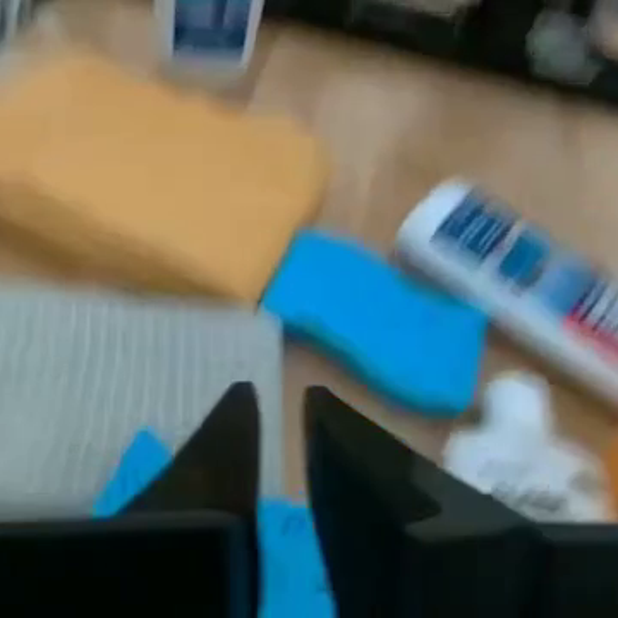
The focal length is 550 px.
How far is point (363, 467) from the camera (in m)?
0.070
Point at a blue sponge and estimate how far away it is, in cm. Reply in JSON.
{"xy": [399, 332], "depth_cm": 24.0}
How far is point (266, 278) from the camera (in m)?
0.248
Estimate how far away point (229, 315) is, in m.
0.229
